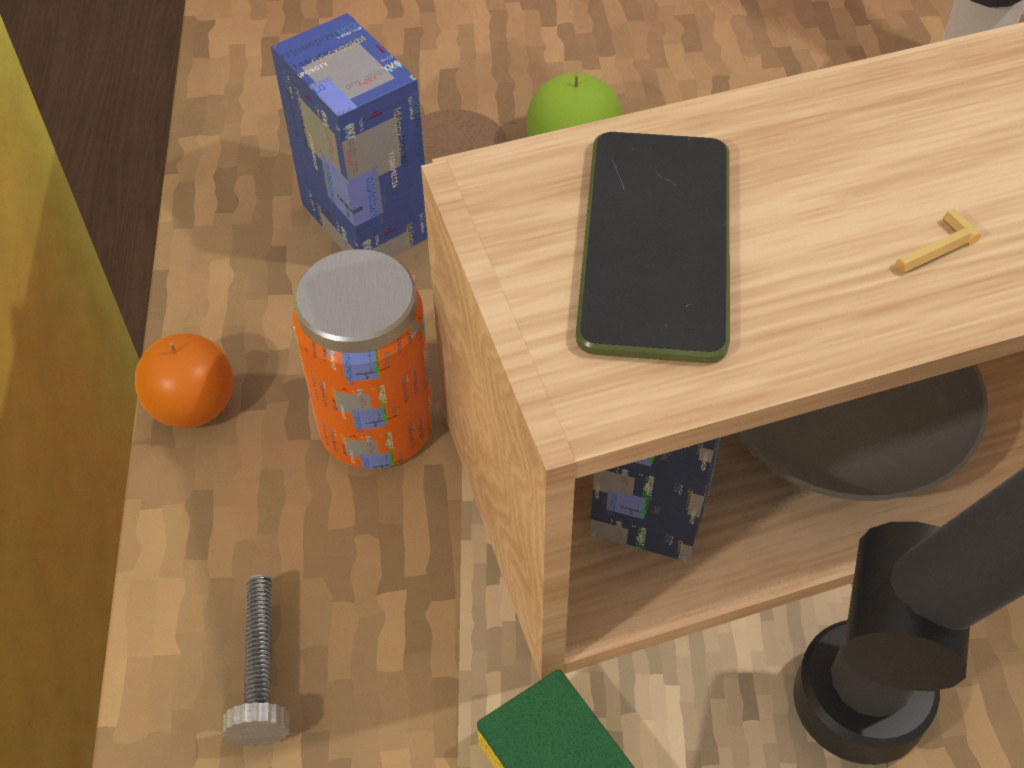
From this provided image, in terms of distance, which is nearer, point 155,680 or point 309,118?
point 155,680

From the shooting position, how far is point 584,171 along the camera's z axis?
69.5 cm

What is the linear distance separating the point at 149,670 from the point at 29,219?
2.333ft

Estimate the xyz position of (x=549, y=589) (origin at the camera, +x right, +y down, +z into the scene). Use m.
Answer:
(0.020, 0.110, 0.673)

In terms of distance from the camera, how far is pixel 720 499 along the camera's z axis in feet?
2.72

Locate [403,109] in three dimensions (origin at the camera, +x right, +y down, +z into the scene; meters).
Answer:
(-0.076, -0.193, 0.880)

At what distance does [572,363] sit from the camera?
0.61m

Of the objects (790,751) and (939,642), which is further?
(790,751)

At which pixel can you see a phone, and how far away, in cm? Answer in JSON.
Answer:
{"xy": [657, 249], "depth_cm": 64.8}

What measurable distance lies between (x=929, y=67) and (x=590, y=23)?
18.42 inches

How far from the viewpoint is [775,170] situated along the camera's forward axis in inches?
27.34

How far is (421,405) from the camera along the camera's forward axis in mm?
834

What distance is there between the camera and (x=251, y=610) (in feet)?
2.54

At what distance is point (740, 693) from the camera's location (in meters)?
0.76

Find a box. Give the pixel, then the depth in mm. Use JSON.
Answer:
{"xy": [354, 136], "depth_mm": 868}

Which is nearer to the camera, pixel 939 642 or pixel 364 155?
pixel 939 642

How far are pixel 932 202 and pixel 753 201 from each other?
0.10 m

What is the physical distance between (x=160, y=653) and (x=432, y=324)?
31.0 centimetres

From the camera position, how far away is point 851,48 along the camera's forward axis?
1.13 m
